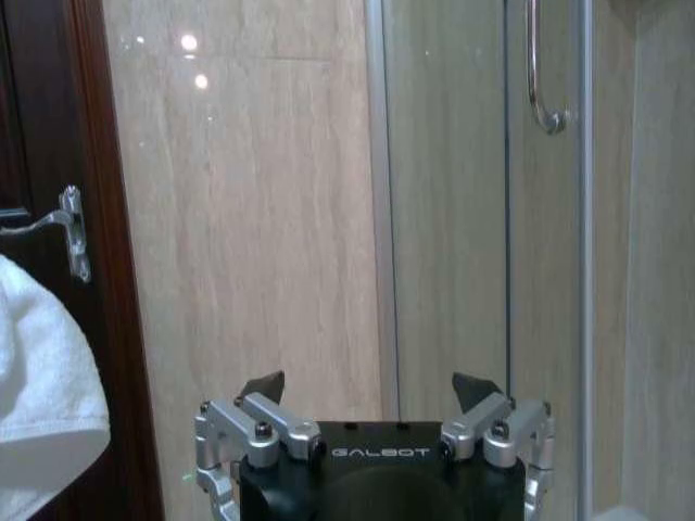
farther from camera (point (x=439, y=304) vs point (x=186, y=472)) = Point (x=186, y=472)
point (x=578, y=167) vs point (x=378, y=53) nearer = Point (x=578, y=167)
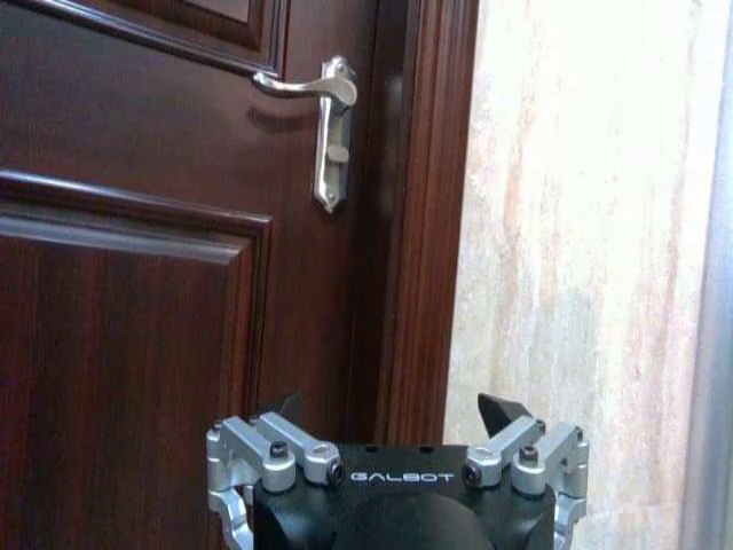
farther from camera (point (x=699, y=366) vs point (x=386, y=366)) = Point (x=699, y=366)
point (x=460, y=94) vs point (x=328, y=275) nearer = Point (x=460, y=94)
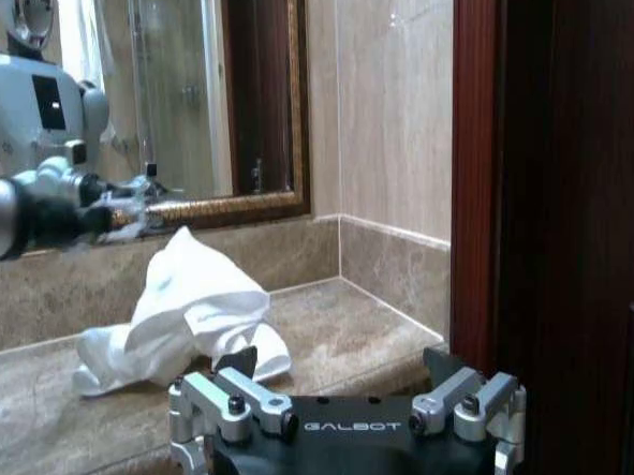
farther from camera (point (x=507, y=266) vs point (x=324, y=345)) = Point (x=324, y=345)
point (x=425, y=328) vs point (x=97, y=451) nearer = Point (x=97, y=451)
